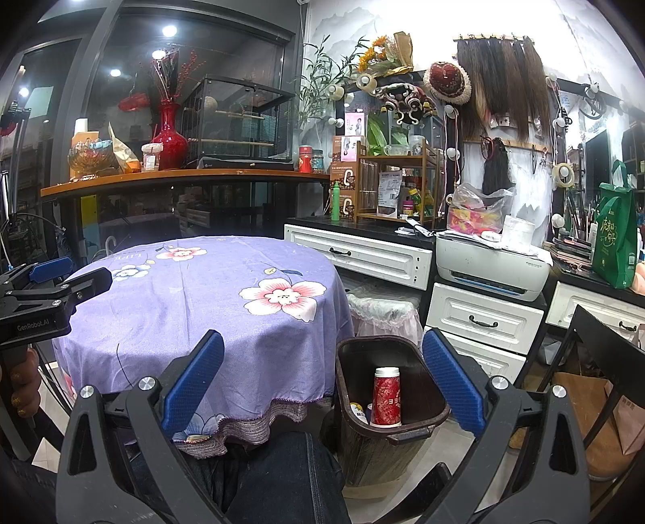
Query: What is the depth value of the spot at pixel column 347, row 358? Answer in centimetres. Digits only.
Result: 60.2
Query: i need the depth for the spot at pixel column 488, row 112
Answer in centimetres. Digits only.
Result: 81.0
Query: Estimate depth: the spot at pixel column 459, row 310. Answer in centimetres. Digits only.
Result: 77.5
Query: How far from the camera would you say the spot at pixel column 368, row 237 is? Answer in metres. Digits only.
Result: 0.995
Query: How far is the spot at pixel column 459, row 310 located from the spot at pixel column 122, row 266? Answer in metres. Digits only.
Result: 1.102
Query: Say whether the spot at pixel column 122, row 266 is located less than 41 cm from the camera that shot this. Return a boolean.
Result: false
